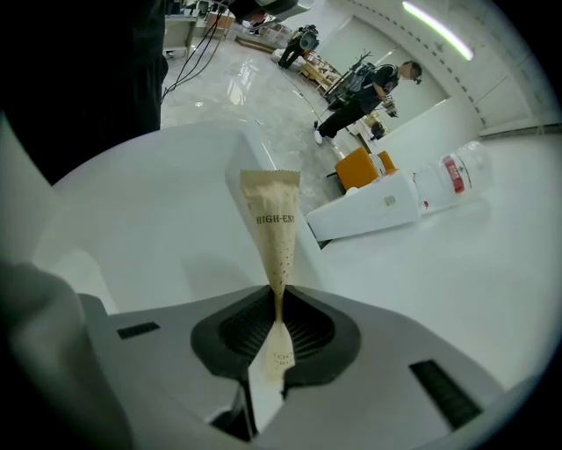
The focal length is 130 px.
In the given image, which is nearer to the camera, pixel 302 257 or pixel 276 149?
pixel 302 257

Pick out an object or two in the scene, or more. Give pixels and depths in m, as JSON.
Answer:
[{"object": "beige tube", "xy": [271, 220], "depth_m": 0.104}]

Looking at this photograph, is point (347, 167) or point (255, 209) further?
point (347, 167)

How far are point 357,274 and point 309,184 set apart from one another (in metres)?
1.090

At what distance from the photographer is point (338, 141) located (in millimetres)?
2048

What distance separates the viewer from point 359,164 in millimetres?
1248

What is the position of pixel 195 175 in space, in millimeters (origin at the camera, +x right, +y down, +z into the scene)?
(-84, -45, 112)

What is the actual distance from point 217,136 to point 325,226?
1.069 meters

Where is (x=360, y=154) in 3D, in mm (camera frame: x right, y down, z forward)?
(842, -714, 1199)

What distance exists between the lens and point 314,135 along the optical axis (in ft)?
5.696

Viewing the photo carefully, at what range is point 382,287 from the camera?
37.5 cm

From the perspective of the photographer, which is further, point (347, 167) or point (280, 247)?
point (347, 167)

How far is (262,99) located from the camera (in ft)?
4.724

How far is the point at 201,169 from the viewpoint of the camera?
0.380 ft

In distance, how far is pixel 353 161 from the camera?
1284 mm

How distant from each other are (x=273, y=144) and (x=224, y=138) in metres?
1.383

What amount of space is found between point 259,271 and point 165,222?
0.095m

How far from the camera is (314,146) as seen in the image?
5.440 ft
